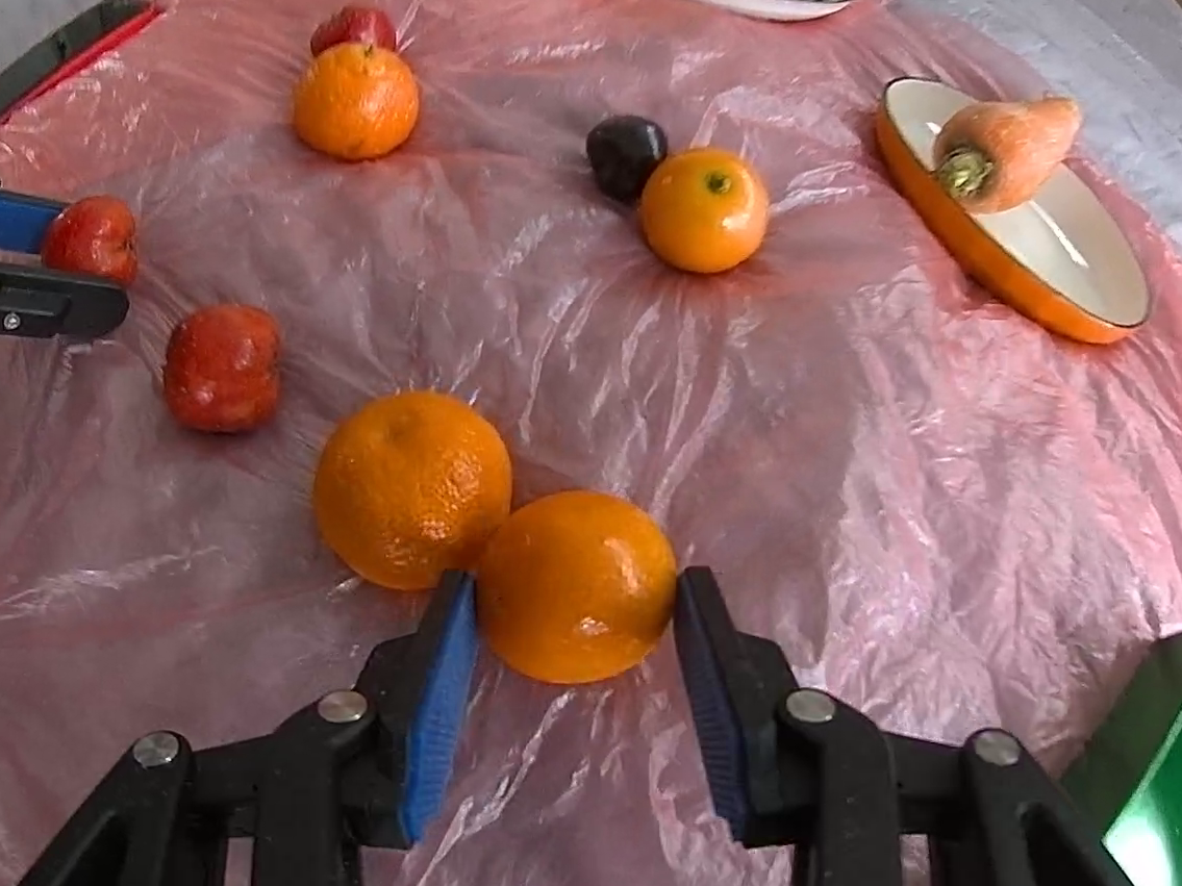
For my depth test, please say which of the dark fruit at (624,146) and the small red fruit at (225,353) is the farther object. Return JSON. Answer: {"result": "dark fruit"}
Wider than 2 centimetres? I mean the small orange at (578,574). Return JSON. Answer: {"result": true}
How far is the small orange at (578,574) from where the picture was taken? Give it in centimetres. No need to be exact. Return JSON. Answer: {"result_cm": 11}
